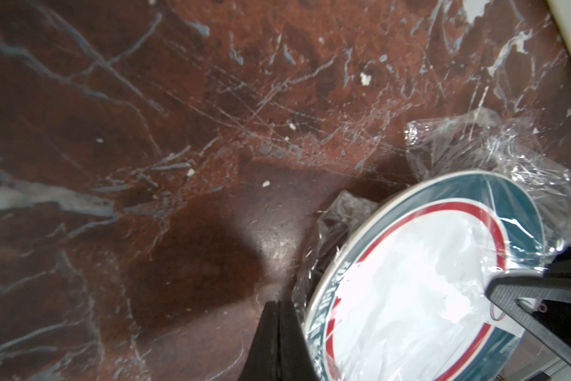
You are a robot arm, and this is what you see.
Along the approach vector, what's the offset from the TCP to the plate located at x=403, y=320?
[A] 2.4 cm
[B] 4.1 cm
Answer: [A] 2.4 cm
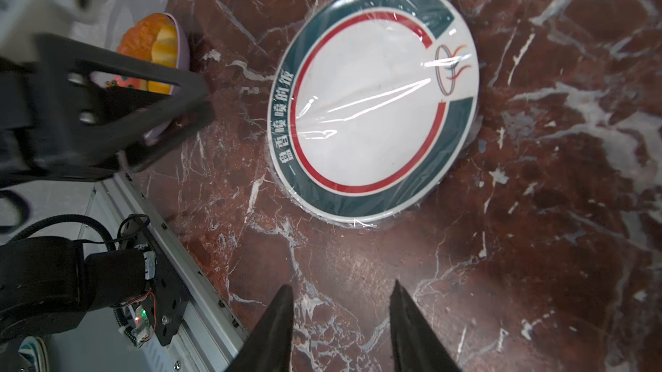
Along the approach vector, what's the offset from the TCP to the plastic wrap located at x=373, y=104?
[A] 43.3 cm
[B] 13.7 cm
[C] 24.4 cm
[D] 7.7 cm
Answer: [B] 13.7 cm
